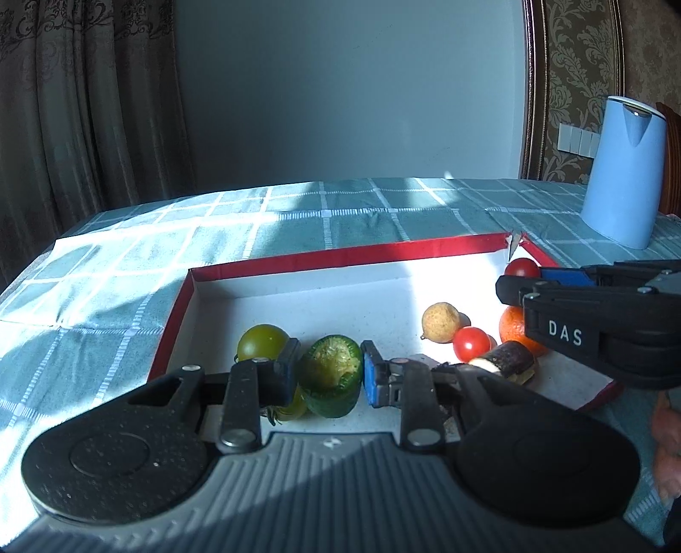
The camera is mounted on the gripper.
| lens-to-surface at (375, 55) distance (centimeters) | 84 |
| the surface at (513, 241) z distance from camera (centimeters) | 29 |
| real distance the surface at (94, 306) to the surface at (540, 309) (centimeters) | 37 |
| distance camera to the surface at (153, 208) (centimeters) | 50 |
